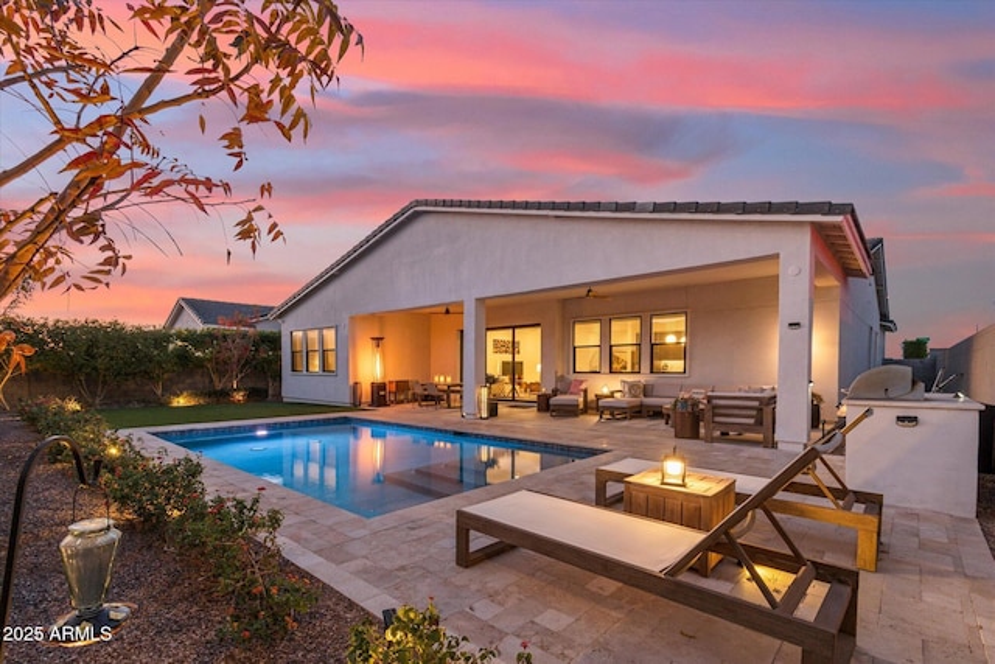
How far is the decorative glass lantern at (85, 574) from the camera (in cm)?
136.4
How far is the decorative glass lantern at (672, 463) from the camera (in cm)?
402.7
